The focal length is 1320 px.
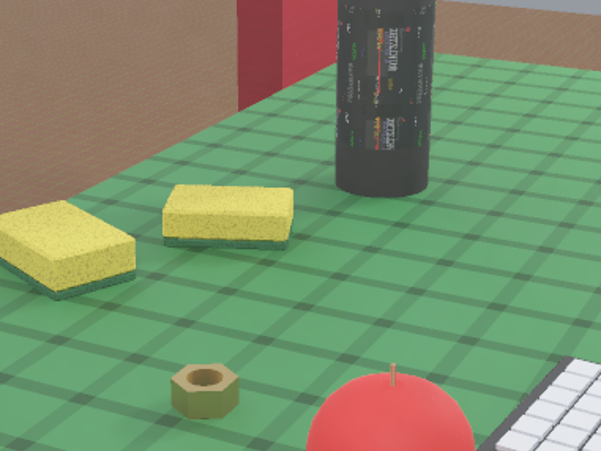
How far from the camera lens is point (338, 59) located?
3.380 ft

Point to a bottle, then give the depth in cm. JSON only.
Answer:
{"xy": [385, 22], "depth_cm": 99.0}

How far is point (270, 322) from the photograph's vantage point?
0.82m

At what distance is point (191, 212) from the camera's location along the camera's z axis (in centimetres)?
92.9

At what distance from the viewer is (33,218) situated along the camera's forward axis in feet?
2.97

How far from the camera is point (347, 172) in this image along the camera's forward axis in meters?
1.05

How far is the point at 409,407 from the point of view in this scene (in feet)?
1.89
